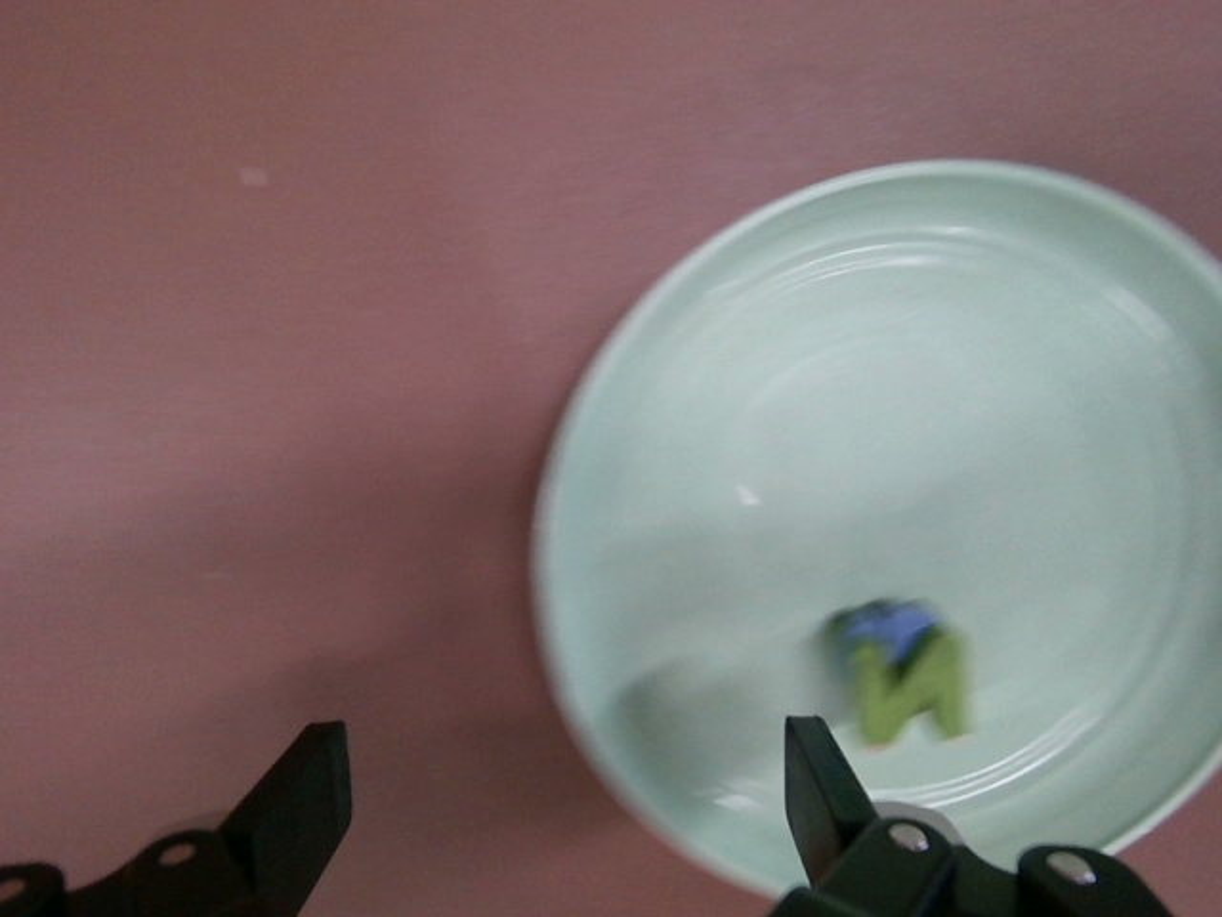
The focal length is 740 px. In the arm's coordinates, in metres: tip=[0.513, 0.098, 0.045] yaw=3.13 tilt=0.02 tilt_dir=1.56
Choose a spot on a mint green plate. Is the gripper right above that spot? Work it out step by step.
Mint green plate: at (930, 381)
Where the gripper would land: (572, 680)
Gap right in the picture ≈ 0.098 m
Gap up in the picture ≈ 0.074 m
Picture right, in the arm's axes = (cos(yaw), sin(yaw)) = (cos(3.13), sin(3.13)) = (-1.000, 0.012)
Picture up, in the arm's axes = (-sin(yaw), cos(yaw)) = (-0.012, -1.000)
Move = gap right · picture right + gap up · picture up = 0.098 · (-1.000, 0.012) + 0.074 · (-0.012, -1.000) = (-0.099, -0.073) m
Target = tip + move = (0.513, 0.098) + (-0.099, -0.073) = (0.414, 0.025) m
Distance to move = √((-0.099)² + (-0.073)²) = 0.123 m
Lined up (within 0.02 m)? 0.123 ≥ 0.02, so no
